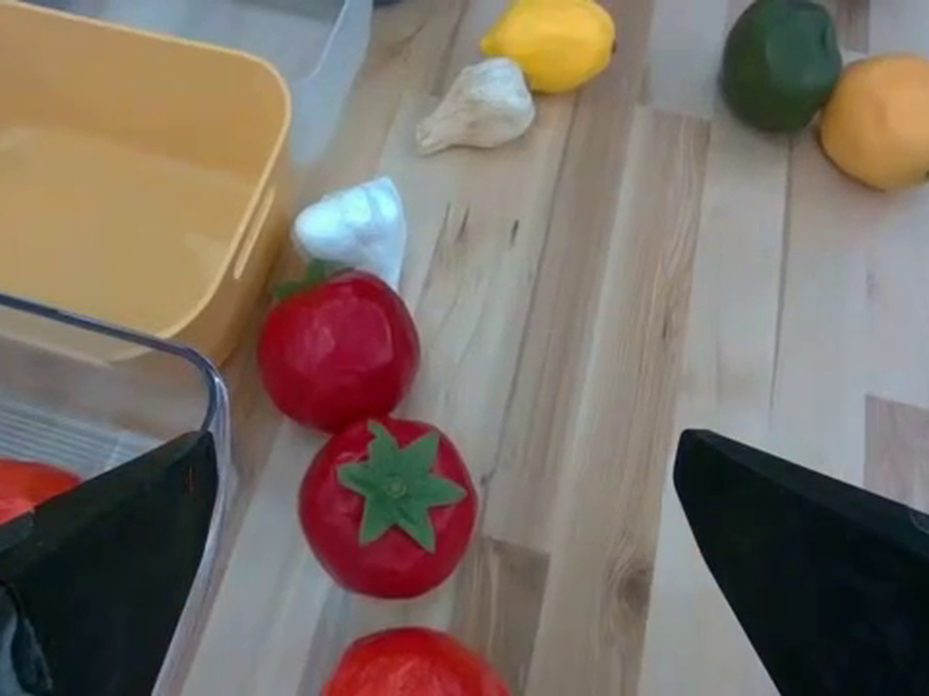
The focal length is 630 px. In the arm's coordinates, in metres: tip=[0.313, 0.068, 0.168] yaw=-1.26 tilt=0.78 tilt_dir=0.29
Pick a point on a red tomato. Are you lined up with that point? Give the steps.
Red tomato: at (386, 495)
Spot straight below the gripper: (415, 551)
Error right in the picture ~ -0.009 m
Error up in the picture ~ 0.018 m
Picture right, in the arm's axes = (cos(yaw), sin(yaw)) = (cos(-1.26), sin(-1.26)) = (0.306, -0.952)
Picture up, in the arm's axes = (-sin(yaw), cos(yaw)) = (0.952, 0.306)
Move = error right * picture right + error up * picture up = -0.009 * (0.306, -0.952) + 0.018 * (0.952, 0.306) = (0.014, 0.014) m
Target = tip + move = (0.313, 0.068) + (0.014, 0.014) = (0.327, 0.082) m
Length of the move = sqrt(0.014**2 + 0.014**2) = 0.01980 m
Lined up (within 0.02 m)? 0.01980 < 0.02, so yes
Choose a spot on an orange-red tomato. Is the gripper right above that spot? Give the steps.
Orange-red tomato: at (411, 660)
Spot straight below the gripper: (415, 551)
Error right in the picture ~ 0.000 m
Error up in the picture ~ -0.034 m
Picture right, in the arm's axes = (cos(yaw), sin(yaw)) = (cos(-1.26), sin(-1.26)) = (0.306, -0.952)
Picture up, in the arm's axes = (-sin(yaw), cos(yaw)) = (0.952, 0.306)
Move = error right * picture right + error up * picture up = 0.000 * (0.306, -0.952) + (-0.034) * (0.952, 0.306) = (-0.032, -0.010) m
Target = tip + move = (0.313, 0.068) + (-0.032, -0.010) = (0.281, 0.058) m
Length of the move = sqrt((-0.032)**2 + (-0.010)**2) = 0.034 m
Lined up (within 0.02 m)? 0.034 >= 0.02, so no
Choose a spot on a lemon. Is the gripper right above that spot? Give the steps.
Lemon: at (552, 35)
Spot straight below the gripper: (415, 551)
Error right in the picture ~ 0.078 m
Error up in the picture ~ 0.263 m
Picture right, in the arm's axes = (cos(yaw), sin(yaw)) = (cos(-1.26), sin(-1.26)) = (0.306, -0.952)
Picture up, in the arm's axes = (-sin(yaw), cos(yaw)) = (0.952, 0.306)
Move = error right * picture right + error up * picture up = 0.078 * (0.306, -0.952) + 0.263 * (0.952, 0.306) = (0.274, 0.006) m
Target = tip + move = (0.313, 0.068) + (0.274, 0.006) = (0.587, 0.074) m
Length of the move = sqrt(0.274**2 + 0.006**2) = 0.274 m
Lined up (within 0.02 m)? 0.274 >= 0.02, so no
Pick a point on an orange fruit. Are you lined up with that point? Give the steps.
Orange fruit: at (900, 116)
Spot straight below the gripper: (415, 551)
Error right in the picture ~ 0.244 m
Error up in the picture ~ 0.206 m
Picture right, in the arm's axes = (cos(yaw), sin(yaw)) = (cos(-1.26), sin(-1.26)) = (0.306, -0.952)
Picture up, in the arm's axes = (-sin(yaw), cos(yaw)) = (0.952, 0.306)
Move = error right * picture right + error up * picture up = 0.244 * (0.306, -0.952) + 0.206 * (0.952, 0.306) = (0.271, -0.169) m
Target = tip + move = (0.313, 0.068) + (0.271, -0.169) = (0.584, -0.101) m
Length of the move = sqrt(0.271**2 + (-0.169)**2) = 0.319 m
Lined up (within 0.02 m)? 0.319 >= 0.02, so no
